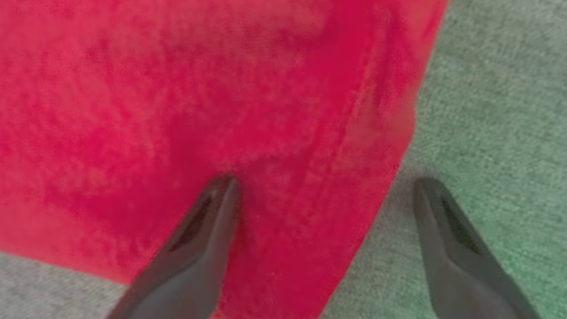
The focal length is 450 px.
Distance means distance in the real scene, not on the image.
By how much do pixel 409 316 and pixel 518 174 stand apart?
0.039 meters

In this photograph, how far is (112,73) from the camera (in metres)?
0.094

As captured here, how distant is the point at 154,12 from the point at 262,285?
0.202 feet

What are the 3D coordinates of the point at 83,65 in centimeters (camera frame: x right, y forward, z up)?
(-4.1, 9.4, 1.9)

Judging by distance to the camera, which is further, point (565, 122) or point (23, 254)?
point (23, 254)

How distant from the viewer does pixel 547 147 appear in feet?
0.290

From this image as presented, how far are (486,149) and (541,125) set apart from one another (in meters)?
0.012

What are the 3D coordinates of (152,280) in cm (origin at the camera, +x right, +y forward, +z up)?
(-2.1, 7.8, -2.0)

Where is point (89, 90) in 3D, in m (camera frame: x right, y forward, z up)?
(-0.040, 0.095, 0.014)

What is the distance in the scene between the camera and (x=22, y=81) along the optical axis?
9.8 centimetres

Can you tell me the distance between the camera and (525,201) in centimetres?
9.3

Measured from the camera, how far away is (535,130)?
0.088m

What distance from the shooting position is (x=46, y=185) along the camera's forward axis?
103 millimetres

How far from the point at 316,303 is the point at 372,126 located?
42mm

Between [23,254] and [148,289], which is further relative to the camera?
[23,254]

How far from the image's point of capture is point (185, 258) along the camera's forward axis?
0.082 metres

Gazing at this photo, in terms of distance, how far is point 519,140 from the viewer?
8.9 cm

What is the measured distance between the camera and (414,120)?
88 mm

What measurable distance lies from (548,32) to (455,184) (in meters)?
0.036

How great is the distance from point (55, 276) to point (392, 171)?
81 millimetres

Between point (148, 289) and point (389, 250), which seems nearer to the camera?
point (148, 289)
